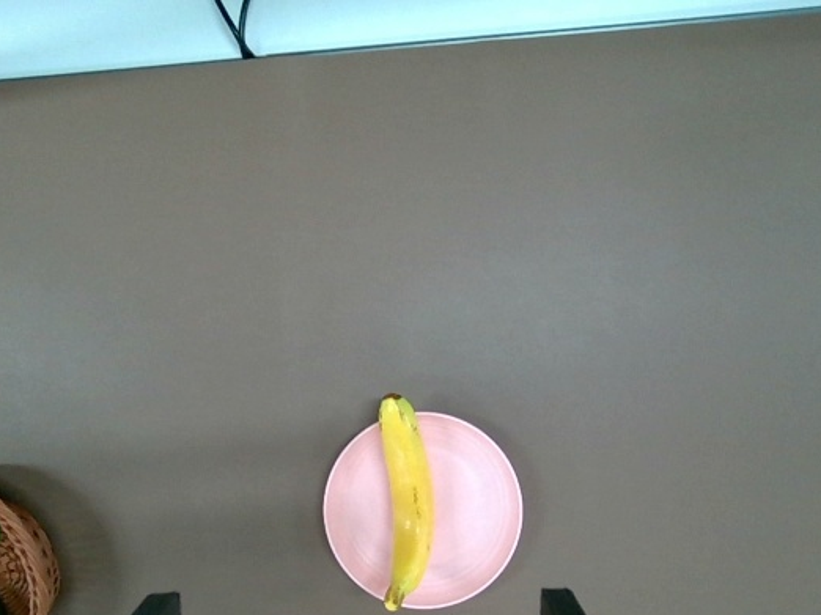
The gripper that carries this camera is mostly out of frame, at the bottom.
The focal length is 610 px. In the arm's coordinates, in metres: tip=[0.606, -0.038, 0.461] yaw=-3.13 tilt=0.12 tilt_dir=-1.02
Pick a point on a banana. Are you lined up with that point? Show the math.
Banana: pixel (406, 500)
Spot straight below the gripper: (415, 437)
Offset right in the image ~ -0.009 m
Offset up in the image ~ -0.060 m
Image right, in the arm's axes = (cos(yaw), sin(yaw)) = (cos(-3.13), sin(-3.13)) = (-1.000, -0.012)
Image up, in the arm's axes = (-sin(yaw), cos(yaw)) = (0.012, -1.000)
Move = offset right * image right + offset up * image up = -0.009 * (-1.000, -0.012) + (-0.060) * (0.012, -1.000) = (0.008, 0.060) m
New position = tip + move = (0.606, -0.038) + (0.008, 0.060) = (0.614, 0.022) m
Distance to move = sqrt(0.008**2 + 0.060**2) = 0.061 m
Lined up (within 0.02 m)? 0.061 >= 0.02, so no
